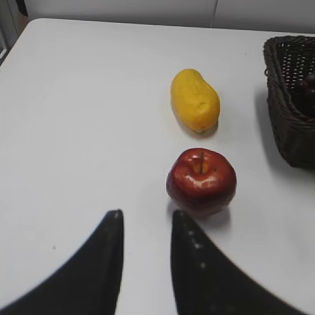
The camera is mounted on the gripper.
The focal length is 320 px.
| which farther the surface at <58, 165> or the surface at <83, 28> | the surface at <83, 28> |
| camera depth of the surface at <62, 204> | 37.3 centimeters |
| the basket seen at <304, 105> z distance from camera | 43.3 centimeters |
| distance the surface at <83, 28> to the basket seen at <304, 105> | 41.5 centimeters |
| the surface at <149, 90> z-depth | 50.3 centimeters |
